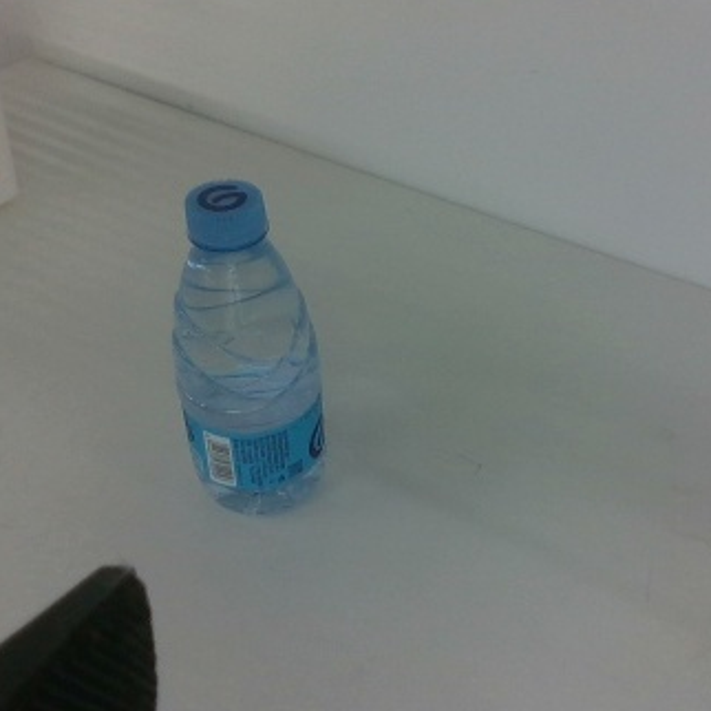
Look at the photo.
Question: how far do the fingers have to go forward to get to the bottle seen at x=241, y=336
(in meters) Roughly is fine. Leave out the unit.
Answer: 0.29

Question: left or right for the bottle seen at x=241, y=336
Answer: left

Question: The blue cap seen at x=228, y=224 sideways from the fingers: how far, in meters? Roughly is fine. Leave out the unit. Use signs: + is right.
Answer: -0.08

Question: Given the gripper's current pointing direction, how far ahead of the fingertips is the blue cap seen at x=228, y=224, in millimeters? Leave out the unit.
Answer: 285

